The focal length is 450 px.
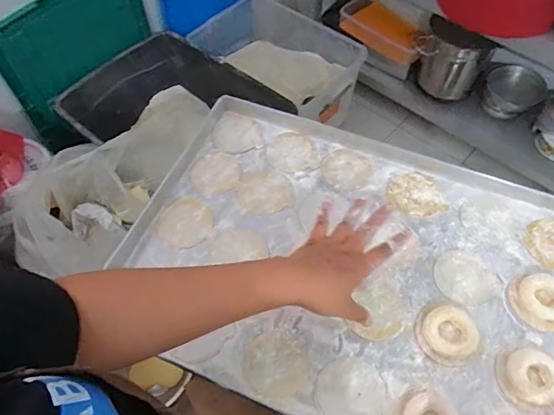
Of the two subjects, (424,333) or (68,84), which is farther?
(68,84)

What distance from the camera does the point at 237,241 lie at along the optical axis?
24.46 inches

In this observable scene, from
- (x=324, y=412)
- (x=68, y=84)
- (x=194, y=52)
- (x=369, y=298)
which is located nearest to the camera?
(x=324, y=412)

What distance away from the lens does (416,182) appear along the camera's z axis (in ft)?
2.184

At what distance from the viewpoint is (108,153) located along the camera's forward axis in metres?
1.019

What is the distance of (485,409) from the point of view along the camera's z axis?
505 millimetres

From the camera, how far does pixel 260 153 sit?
0.702m

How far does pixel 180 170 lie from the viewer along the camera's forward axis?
2.231 ft

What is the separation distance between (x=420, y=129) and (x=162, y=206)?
54.24 inches

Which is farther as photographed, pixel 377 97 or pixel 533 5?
pixel 377 97

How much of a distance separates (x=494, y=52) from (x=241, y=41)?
95.5 centimetres

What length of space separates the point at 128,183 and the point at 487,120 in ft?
4.264

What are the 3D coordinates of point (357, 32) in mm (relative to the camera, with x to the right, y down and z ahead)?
(315, -682, 1759)

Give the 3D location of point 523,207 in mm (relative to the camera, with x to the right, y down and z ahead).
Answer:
(347, 0, 634)

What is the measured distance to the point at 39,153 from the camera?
4.103 ft

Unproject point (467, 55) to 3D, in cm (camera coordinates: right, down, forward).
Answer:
(65.5, -52.4, 155.3)

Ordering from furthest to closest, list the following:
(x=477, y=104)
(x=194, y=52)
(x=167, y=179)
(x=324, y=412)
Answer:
(x=477, y=104)
(x=194, y=52)
(x=167, y=179)
(x=324, y=412)

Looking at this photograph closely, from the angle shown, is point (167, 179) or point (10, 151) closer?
point (167, 179)

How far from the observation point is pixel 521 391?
50.8 cm

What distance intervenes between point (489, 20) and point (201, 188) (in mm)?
1173

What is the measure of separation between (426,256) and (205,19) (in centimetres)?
136.9

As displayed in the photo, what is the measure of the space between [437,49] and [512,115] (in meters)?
0.370

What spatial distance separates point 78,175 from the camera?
1.020 m
